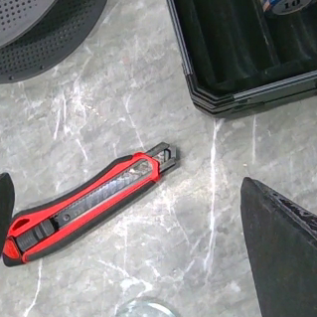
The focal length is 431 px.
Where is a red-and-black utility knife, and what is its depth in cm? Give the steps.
Location: (85, 205)
Edge pixels: (80, 186), (99, 223)
Apparent size = sqrt((99 - 80)**2 + (223 - 186)**2) = 42 px
Real size ~ 3.2 cm
Distance from the camera = focal length * real size / apparent size = 431 * 3.2 / 42 = 32.8 cm
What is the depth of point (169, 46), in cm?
34.8
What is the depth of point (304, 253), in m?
0.09
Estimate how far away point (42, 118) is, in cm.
36.4
